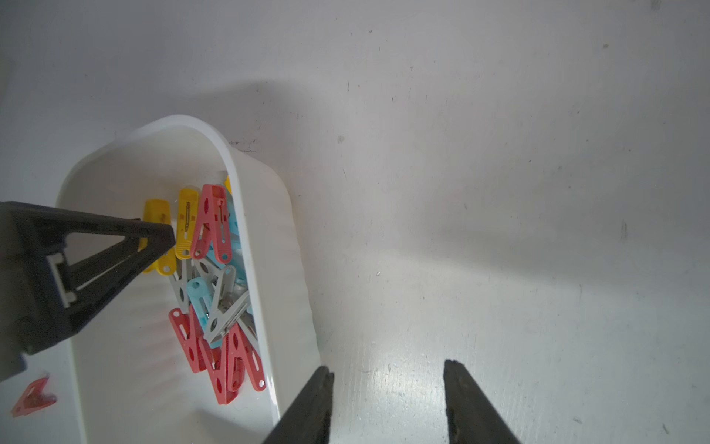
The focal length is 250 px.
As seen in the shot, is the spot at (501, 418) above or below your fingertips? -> Below.
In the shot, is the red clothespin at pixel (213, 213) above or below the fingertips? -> Above.
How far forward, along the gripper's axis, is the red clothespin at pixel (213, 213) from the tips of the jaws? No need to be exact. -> Approx. 0.11 m.
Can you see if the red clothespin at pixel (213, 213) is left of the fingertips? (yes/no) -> Yes.
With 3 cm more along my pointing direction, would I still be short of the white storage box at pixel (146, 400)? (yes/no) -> Yes.
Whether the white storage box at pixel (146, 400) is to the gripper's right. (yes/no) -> No.
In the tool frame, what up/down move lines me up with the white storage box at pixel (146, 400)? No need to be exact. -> Down: 0.11 m.
